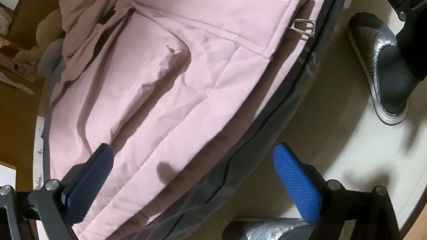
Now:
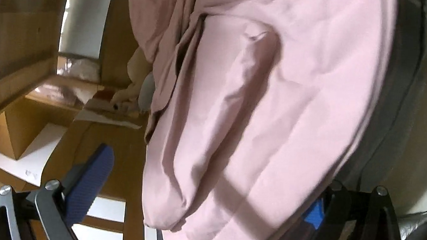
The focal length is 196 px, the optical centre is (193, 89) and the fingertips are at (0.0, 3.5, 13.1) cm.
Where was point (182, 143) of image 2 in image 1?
[95, 112]
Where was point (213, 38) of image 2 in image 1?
[138, 34]
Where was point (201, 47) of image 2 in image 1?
[124, 36]
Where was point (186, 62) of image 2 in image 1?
[107, 44]
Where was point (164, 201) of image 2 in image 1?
[75, 159]
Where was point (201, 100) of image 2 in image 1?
[118, 80]
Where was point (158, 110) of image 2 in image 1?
[69, 80]
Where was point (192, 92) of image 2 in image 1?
[108, 71]
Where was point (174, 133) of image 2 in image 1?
[88, 103]
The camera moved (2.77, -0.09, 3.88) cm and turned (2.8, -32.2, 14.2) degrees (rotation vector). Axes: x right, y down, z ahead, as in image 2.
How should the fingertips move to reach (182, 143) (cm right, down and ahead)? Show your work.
Match in image 1: (95, 112)
Lens distortion: too large to triangulate
Depth by eye ≈ 14.3 cm
Right of the camera = (x − centre x) × depth ÷ focal length = (182 − 193) × 14.3 ÷ 196 = -0.8 cm
Down from the camera = (y − centre y) × depth ÷ focal length = (143 − 89) × 14.3 ÷ 196 = 3.9 cm
Offset = (right, down, depth) − fingertips = (-0.8, 3.9, 14.3) − (0.0, 3.5, 13.1) = (-0.8, 0.4, 1.2) cm
Between the fingers? maybe
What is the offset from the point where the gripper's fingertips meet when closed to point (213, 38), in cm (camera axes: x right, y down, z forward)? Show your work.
Match in image 1: (138, 34)
Lens distortion: too large to triangulate
Depth by eye ≈ 16.1 cm
Right of the camera = (x − centre x) × depth ÷ focal length = (213 − 193) × 16.1 ÷ 196 = 1.6 cm
Down from the camera = (y − centre y) × depth ÷ focal length = (38 − 89) × 16.1 ÷ 196 = -4.2 cm
Offset = (right, down, depth) − fingertips = (1.6, -4.2, 16.1) − (0.0, 3.5, 13.1) = (1.6, -7.7, 3.0) cm
Between the fingers? no
